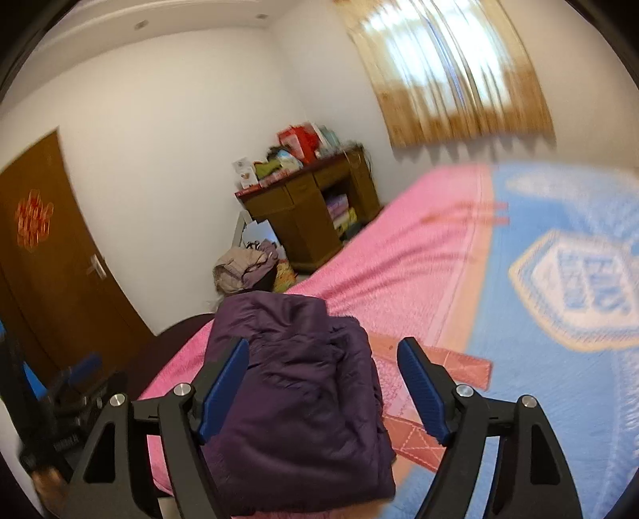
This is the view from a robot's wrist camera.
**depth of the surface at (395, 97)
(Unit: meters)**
1.851 m.

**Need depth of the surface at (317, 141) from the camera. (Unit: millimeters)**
2432 mm.

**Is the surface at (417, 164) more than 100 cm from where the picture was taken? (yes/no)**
Yes.

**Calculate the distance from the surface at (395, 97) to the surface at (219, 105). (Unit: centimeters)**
169.9 cm.

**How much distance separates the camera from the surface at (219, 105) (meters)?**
1.783 m.

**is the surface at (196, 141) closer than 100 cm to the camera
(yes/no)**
No.

